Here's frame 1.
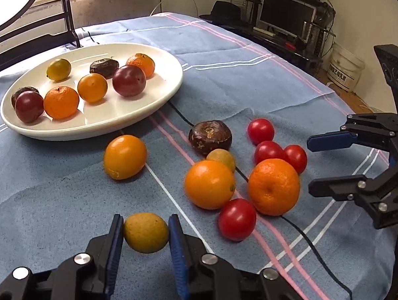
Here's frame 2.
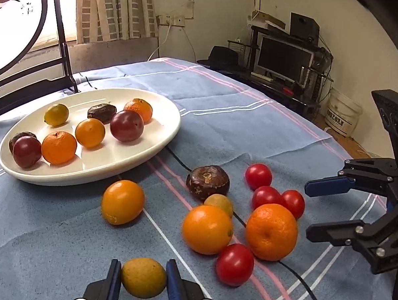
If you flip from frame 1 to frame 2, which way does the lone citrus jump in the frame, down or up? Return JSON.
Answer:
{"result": "down"}
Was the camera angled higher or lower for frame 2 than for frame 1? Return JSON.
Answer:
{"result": "higher"}
